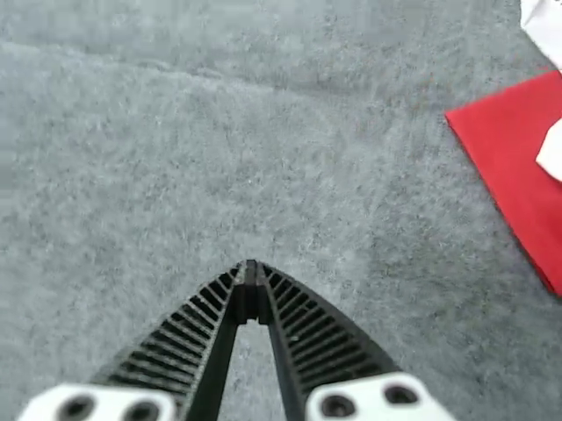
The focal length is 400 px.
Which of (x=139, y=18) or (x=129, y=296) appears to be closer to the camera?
(x=129, y=296)

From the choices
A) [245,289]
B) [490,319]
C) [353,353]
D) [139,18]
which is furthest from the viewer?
[139,18]

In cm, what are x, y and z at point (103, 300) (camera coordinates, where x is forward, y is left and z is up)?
(22.8, 9.6, -5.3)

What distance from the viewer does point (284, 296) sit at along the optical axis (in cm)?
10.7

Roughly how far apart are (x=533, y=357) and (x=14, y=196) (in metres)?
0.304

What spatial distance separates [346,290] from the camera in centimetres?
19.8

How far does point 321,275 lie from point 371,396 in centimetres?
13.2

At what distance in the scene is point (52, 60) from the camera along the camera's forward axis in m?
0.281

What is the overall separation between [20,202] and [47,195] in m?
0.020

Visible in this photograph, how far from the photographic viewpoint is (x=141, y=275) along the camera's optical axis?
0.227 m

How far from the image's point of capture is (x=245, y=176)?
0.751ft

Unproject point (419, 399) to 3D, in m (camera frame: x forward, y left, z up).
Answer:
(0.073, -0.027, -0.035)

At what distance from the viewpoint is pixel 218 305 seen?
0.356ft

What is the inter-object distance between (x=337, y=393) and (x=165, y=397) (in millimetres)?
31

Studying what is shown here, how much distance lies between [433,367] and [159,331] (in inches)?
5.59

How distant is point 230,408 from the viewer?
0.198 meters

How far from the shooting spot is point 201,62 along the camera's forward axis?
0.255 metres

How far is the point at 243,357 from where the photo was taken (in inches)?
8.03

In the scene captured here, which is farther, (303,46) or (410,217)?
(303,46)

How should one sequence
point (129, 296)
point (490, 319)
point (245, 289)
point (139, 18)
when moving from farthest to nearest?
1. point (139, 18)
2. point (129, 296)
3. point (490, 319)
4. point (245, 289)

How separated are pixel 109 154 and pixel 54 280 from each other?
8.2 centimetres

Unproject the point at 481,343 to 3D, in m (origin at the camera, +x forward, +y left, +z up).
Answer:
(0.184, -0.096, -0.063)

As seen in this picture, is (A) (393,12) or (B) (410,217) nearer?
(B) (410,217)
